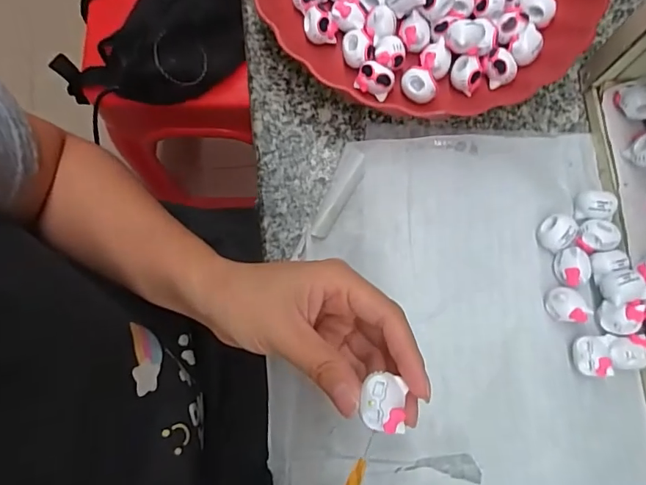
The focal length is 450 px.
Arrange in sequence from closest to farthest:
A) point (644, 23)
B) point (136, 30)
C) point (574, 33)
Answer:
point (644, 23), point (574, 33), point (136, 30)

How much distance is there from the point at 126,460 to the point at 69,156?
8.18 inches

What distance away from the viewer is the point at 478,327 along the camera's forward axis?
291mm

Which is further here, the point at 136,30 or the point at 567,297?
the point at 136,30

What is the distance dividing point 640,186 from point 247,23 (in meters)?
0.30

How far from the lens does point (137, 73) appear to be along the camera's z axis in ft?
1.97

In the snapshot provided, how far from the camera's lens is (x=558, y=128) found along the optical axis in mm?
321

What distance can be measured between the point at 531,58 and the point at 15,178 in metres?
0.34

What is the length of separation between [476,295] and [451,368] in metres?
0.05

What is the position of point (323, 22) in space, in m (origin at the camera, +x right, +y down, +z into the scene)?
(0.001, -0.155, 0.320)

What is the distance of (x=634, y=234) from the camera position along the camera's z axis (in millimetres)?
287

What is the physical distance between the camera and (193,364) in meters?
0.33

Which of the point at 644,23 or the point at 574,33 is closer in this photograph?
the point at 644,23

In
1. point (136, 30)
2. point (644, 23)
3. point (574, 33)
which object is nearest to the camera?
point (644, 23)

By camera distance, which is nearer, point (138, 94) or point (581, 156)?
point (581, 156)

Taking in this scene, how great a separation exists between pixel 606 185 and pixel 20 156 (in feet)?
1.22

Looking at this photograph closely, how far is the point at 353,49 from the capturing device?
1.045 feet

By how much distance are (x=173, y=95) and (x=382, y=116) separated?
0.39 m

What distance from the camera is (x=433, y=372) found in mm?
287

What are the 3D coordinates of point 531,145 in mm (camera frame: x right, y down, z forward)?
(148, -69, 310)

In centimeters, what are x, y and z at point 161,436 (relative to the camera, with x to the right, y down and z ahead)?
(-9.1, 10.9, 26.4)

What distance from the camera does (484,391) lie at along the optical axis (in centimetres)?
28.3

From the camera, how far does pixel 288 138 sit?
329mm
